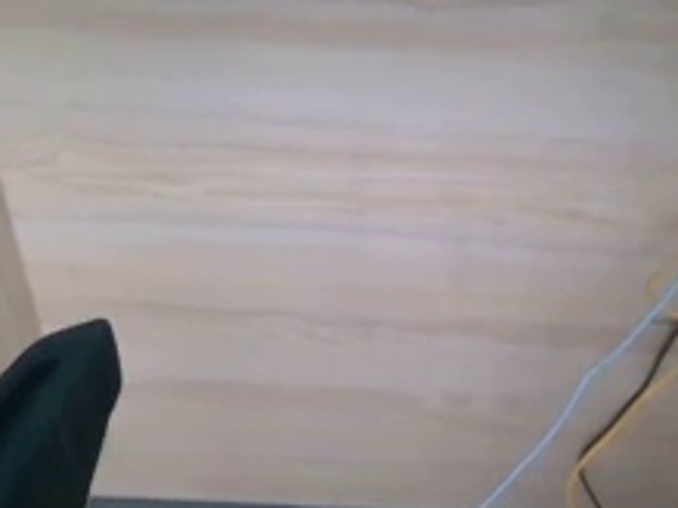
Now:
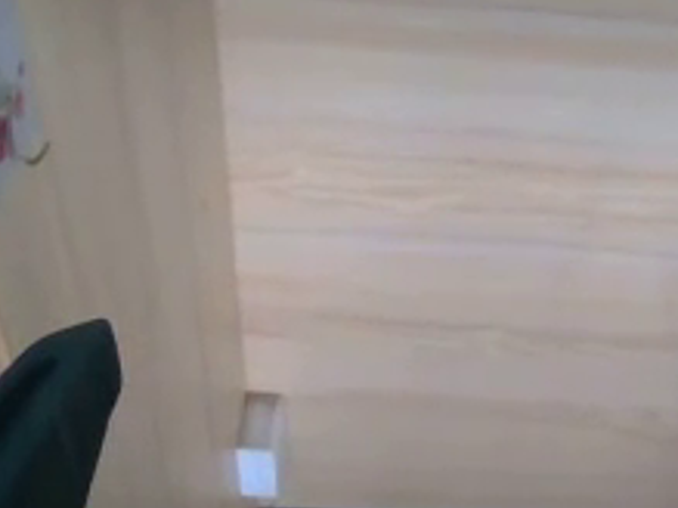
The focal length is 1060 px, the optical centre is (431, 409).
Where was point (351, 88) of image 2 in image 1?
[96, 73]
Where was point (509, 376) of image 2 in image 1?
[312, 361]
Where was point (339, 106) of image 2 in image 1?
[87, 92]
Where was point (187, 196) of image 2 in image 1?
out of view
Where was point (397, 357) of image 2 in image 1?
[197, 343]
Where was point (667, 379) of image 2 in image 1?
[469, 364]
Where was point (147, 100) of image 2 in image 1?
out of view
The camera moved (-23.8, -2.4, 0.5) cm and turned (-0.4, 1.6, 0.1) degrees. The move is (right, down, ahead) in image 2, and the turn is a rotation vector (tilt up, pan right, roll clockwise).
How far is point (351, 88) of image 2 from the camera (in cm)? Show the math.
In image 1: (96, 73)
Lens distortion: small
With the camera's turn undone = (96, 73) rotated by (0.4, -1.6, -0.1) degrees = (62, 62)
Parallax in x = 62 − 351 = -289 px
Pixels from centre = 62 − 431 = -369 px
Depth = (focal length × move right − pixels from centre × move ahead) / parallax = (1060 × (-23.8) − (-369) × 0.5) / (-289) = (-25228 − (-184.5)) / (-289) = -25043.5 / (-289) = 86.7 cm
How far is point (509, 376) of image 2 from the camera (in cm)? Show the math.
In image 1: (312, 361)
Lens distortion: small
With the camera's turn undone = (312, 361) rotated by (0.4, -1.6, -0.1) degrees = (282, 354)
Parallax in x = 282 − 509 = -227 px
Pixels from centre = 282 − 431 = -149 px
Depth = (focal length × move right − pixels from centre × move ahead) / parallax = (1060 × (-23.8) − (-149) × 0.5) / (-227) = (-25228 − (-74.5)) / (-227) = -25153.5 / (-227) = 110.8 cm
